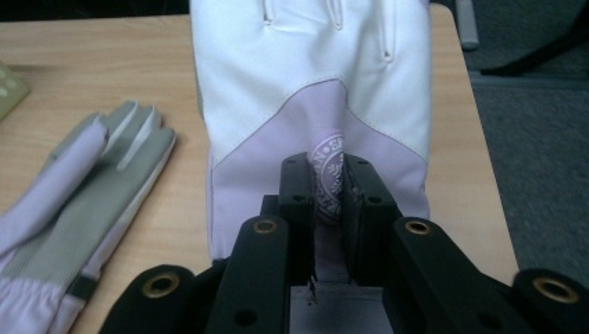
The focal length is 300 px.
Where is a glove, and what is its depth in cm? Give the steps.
Position in the image: (64, 224)
Edge pixels: (26, 191), (117, 242)
Size in pixels = sqrt((117 - 26)^2 + (242 - 191)^2) = 104 px
Actual size ≈ 7.6 cm
Depth = focal length * actual size / size in pixels = 300 * 7.6 / 104 = 21.9 cm
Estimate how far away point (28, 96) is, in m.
0.389
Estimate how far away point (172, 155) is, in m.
0.296
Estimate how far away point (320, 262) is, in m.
0.088
